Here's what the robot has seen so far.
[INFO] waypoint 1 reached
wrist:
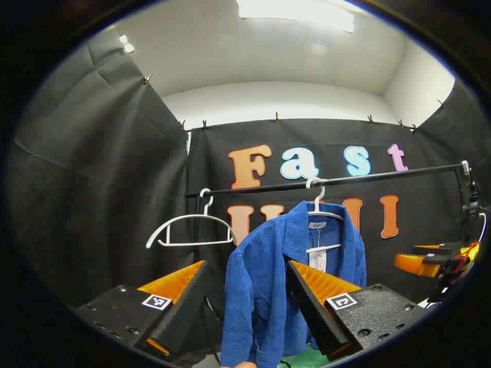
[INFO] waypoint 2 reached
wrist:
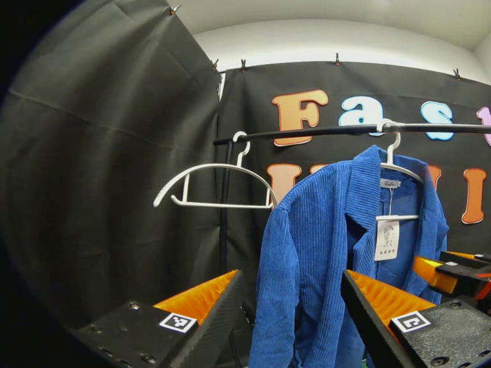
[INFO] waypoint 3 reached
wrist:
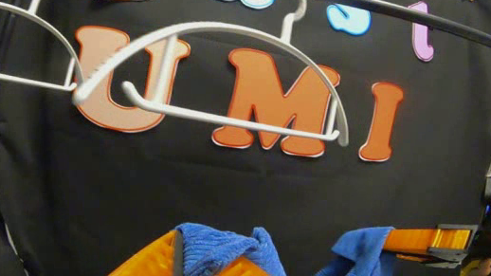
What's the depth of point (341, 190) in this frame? ~95.2cm
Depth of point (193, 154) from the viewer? ~84.8cm
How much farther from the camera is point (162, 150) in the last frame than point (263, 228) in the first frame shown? 54.1cm
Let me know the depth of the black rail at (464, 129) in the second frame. ~18.9cm
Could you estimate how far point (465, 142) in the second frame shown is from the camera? ~50.2cm
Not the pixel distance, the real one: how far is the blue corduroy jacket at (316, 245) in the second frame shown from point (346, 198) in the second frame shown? ~8.3cm
